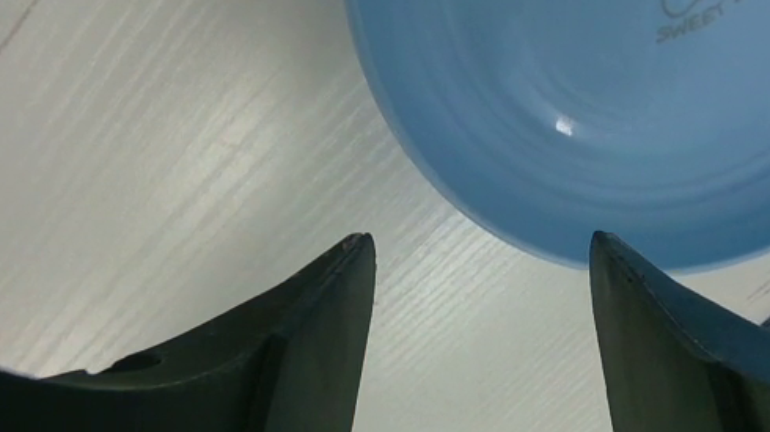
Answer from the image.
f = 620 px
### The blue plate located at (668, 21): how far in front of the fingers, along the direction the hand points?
Around 7.8 cm forward.

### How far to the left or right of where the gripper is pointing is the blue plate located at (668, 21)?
5.8 cm to the right, roughly.

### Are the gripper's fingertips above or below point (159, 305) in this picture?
In the picture, the gripper's fingertips are above point (159, 305).

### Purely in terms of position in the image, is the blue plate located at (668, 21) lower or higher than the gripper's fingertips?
In the image, the blue plate located at (668, 21) appears higher than the gripper's fingertips.

